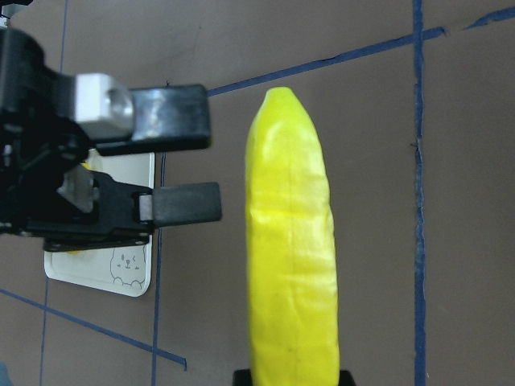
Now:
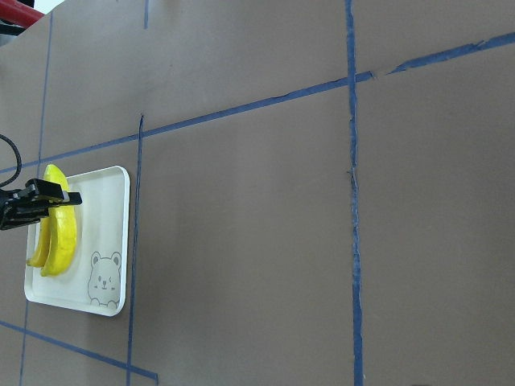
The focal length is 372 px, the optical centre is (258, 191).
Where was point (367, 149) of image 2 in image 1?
[436, 119]
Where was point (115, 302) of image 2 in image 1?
[139, 282]
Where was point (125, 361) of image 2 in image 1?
[150, 343]
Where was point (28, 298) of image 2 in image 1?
[48, 275]
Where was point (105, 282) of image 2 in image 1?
[128, 261]
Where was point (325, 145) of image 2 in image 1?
[383, 113]
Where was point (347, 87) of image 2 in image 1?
[411, 45]
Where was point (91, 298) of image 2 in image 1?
[114, 277]
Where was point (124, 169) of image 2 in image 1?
hidden
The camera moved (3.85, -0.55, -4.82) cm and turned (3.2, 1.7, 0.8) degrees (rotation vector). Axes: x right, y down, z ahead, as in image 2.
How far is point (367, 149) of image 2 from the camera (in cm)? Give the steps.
In image 1: (436, 119)
Lens distortion: small
With the camera's turn undone = (436, 119) rotated by (-3.2, -1.7, -0.8) degrees = (420, 139)
Disparity in x = 420 - 367 = 53 px
Pixels from centre = 420 - 258 = 162 px
Depth = (focal length * move right - pixels from centre * move ahead) / disparity = (372 * 3.85 - 162 * (-4.82)) / 53 = (1432.2 - (-780.84)) / 53 = 2213.04 / 53 = 41.8 cm
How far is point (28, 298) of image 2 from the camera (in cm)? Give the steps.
In image 1: (48, 275)
Lens distortion: small
With the camera's turn undone = (48, 275) rotated by (-3.2, -1.7, -0.8) degrees = (31, 302)
Disparity in y = 302 - 298 = 4 px, too small to triangulate
Estimated depth ≈ 83.8 cm
